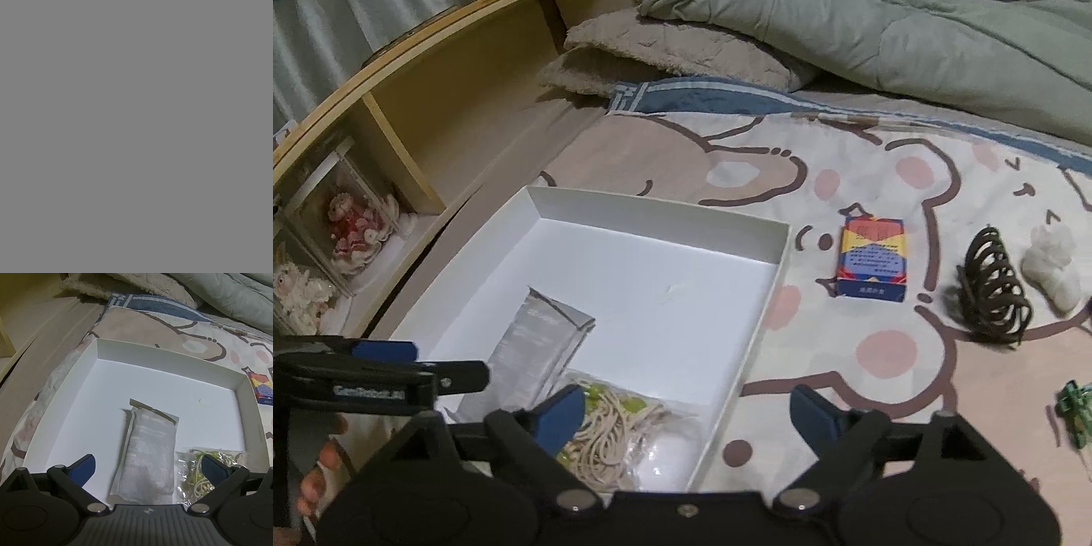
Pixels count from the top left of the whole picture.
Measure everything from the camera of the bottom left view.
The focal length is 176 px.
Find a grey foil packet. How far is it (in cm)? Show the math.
Position in the image: (149, 453)
Edge pixels: (121, 449), (174, 461)
Apparent size = sqrt((174 - 121)^2 + (461 - 449)^2) = 54 px
Real size: about 7.0 cm
Distance = focal length * real size / apparent size = 176 * 7.0 / 54 = 22.8 cm
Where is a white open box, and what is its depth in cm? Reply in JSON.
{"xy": [170, 361], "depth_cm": 32.5}
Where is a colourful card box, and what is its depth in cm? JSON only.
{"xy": [264, 390], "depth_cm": 33.9}
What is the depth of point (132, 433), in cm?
23.1
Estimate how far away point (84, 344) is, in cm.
33.4
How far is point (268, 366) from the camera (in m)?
0.401
